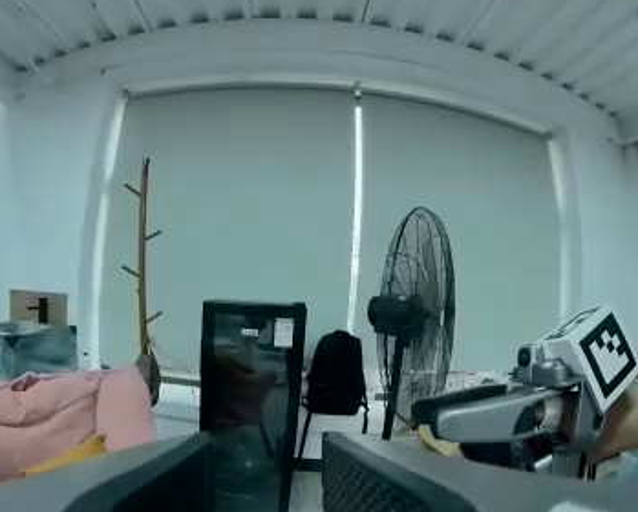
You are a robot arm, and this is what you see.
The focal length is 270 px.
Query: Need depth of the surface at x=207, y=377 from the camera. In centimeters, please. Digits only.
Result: 88.1
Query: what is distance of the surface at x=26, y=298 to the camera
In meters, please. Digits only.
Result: 1.207
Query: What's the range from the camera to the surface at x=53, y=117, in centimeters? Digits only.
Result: 142.1
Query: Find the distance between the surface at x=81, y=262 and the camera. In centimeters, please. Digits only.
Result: 134.7
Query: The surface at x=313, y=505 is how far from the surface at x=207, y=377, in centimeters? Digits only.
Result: 93.1
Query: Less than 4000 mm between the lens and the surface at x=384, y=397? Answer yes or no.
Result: Yes.
